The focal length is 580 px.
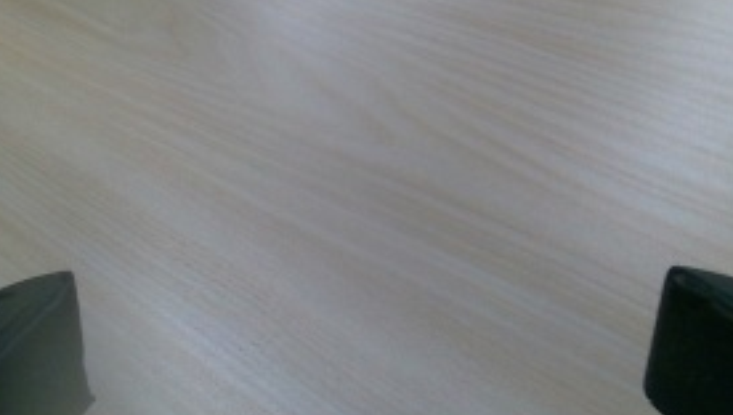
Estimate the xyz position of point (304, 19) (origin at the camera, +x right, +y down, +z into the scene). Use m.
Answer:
(-0.028, -0.081, 0.255)

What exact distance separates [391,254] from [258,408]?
63 millimetres

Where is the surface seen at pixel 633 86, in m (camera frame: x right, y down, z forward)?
(0.103, -0.046, 0.239)

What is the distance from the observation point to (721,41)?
0.260 meters

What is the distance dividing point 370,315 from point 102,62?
6.14 inches

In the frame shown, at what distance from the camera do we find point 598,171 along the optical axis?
209 mm

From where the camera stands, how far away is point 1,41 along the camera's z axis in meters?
0.237

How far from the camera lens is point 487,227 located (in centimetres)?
19.1

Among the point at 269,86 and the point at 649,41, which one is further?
the point at 649,41

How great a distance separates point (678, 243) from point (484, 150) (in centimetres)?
6.8

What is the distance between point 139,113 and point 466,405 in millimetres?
155

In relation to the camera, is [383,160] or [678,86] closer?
[383,160]

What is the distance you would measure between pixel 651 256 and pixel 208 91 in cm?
16.6

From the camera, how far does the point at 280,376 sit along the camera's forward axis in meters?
0.154

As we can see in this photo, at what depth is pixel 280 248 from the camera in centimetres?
18.0

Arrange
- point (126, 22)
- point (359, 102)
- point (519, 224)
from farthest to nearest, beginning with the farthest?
point (126, 22), point (359, 102), point (519, 224)

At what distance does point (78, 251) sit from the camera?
0.174 meters

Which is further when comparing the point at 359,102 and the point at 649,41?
the point at 649,41

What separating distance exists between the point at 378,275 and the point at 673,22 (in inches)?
7.27

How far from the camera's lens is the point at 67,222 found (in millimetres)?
181

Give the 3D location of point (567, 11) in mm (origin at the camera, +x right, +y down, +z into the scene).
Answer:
(86, -85, 268)

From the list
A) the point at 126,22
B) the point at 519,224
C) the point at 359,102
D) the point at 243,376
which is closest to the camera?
the point at 243,376

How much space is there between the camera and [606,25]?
263mm
